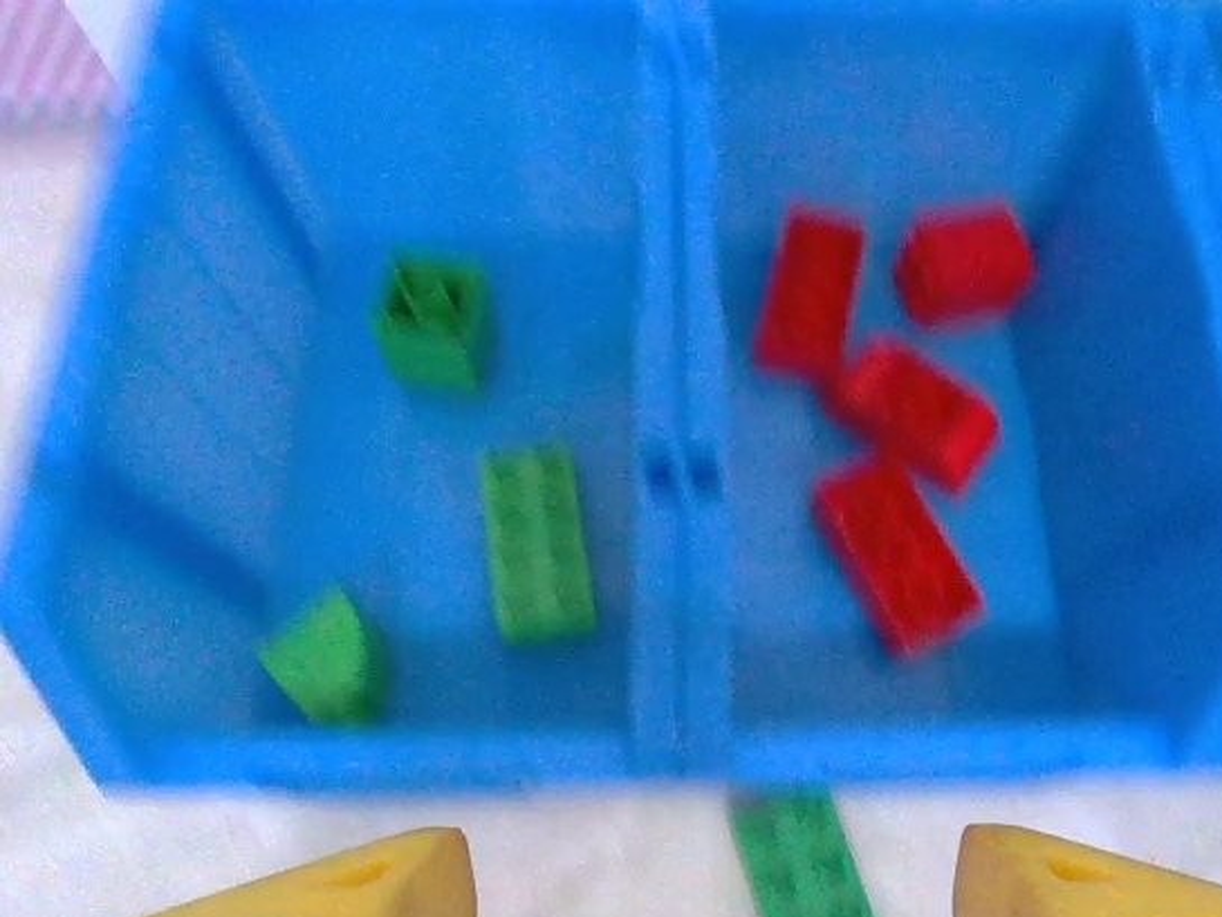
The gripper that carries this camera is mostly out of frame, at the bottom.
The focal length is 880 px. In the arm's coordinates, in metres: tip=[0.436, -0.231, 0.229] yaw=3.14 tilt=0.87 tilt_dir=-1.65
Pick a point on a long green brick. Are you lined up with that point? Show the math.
Long green brick: at (812, 897)
Going straight down, the gripper lands at: (652, 909)
Gap right in the image ~ 0.048 m
Gap up in the image ~ 0.002 m
Image right, in the arm's axes = (cos(yaw), sin(yaw)) = (cos(3.14), sin(3.14)) = (-1.000, 0.002)
Image up, in the arm's axes = (-sin(yaw), cos(yaw)) = (-0.002, -1.000)
Move = gap right * image right + gap up * image up = 0.048 * (-1.000, 0.002) + 0.002 * (-0.002, -1.000) = (-0.048, -0.002) m
Goal = tip + move = (0.436, -0.231) + (-0.048, -0.002) = (0.388, -0.233) m
Distance to move = sqrt((-0.048)**2 + (-0.002)**2) = 0.048 m
Lined up (within 0.02 m)? 0.048 >= 0.02, so no
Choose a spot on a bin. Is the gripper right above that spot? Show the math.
Bin: at (942, 752)
Going straight down, the gripper lands at: (652, 909)
Gap right in the image ~ 0.078 m
Gap up in the image ~ 0.038 m
Image right, in the arm's axes = (cos(yaw), sin(yaw)) = (cos(3.14), sin(3.14)) = (-1.000, 0.002)
Image up, in the arm's axes = (-sin(yaw), cos(yaw)) = (-0.002, -1.000)
Move = gap right * image right + gap up * image up = 0.078 * (-1.000, 0.002) + 0.038 * (-0.002, -1.000) = (-0.078, -0.038) m
Goal = tip + move = (0.436, -0.231) + (-0.078, -0.038) = (0.358, -0.269) m
Distance to move = sqrt((-0.078)**2 + (-0.038)**2) = 0.087 m
Lined up (within 0.02 m)? 0.087 >= 0.02, so no
